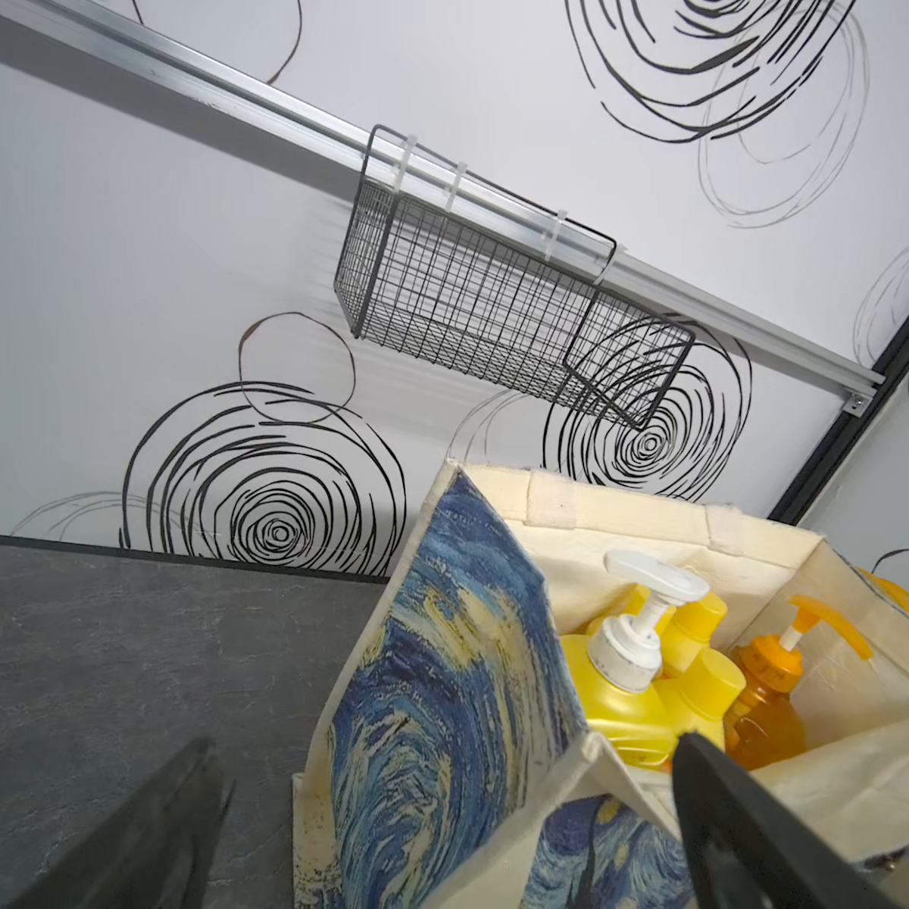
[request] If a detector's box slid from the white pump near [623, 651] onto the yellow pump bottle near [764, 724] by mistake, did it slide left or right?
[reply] right
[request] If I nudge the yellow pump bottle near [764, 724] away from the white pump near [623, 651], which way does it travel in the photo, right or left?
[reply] right
